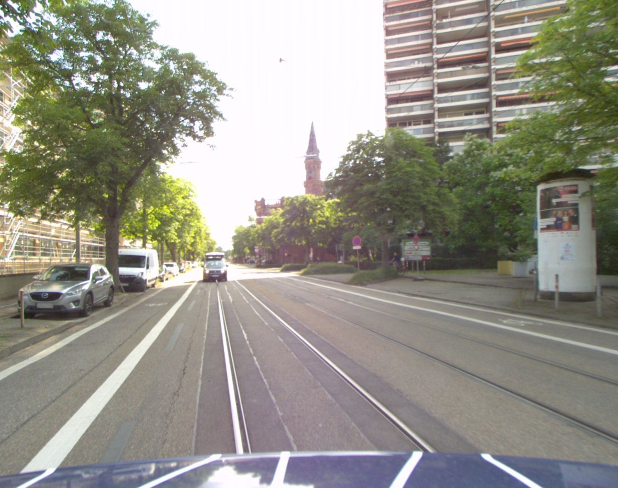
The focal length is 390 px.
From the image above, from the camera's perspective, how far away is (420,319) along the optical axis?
10.1 metres

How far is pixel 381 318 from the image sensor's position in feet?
34.3

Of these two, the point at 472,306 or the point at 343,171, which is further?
the point at 343,171

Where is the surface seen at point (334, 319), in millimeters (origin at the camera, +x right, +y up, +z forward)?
(684, -2034, 10528)

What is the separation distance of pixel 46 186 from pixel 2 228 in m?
23.7

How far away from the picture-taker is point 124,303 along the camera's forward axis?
52.8ft

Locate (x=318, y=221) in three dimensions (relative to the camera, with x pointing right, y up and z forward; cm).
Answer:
(113, 292, 5174)

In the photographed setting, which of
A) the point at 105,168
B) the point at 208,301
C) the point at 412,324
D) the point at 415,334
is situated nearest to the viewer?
the point at 415,334

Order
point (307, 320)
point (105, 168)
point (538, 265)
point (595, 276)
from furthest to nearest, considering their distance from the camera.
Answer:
point (538, 265) → point (105, 168) → point (595, 276) → point (307, 320)

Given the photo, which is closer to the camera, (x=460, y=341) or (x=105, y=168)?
(x=460, y=341)

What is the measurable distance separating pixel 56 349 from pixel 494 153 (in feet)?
106

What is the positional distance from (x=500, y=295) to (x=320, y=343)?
1017 centimetres

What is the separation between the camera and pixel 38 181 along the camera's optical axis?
40.9ft

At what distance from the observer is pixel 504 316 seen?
10.7m

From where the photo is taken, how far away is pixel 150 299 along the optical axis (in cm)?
1755

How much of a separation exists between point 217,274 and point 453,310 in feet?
63.8

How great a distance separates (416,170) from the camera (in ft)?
77.4

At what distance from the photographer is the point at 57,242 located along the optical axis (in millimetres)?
43605

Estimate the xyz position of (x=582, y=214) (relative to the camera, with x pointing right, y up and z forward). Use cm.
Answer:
(803, 84, 1206)

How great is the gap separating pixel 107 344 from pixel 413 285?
1548 cm

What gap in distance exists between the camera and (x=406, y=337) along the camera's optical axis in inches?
314

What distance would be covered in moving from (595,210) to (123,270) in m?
20.3

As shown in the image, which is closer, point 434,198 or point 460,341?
point 460,341
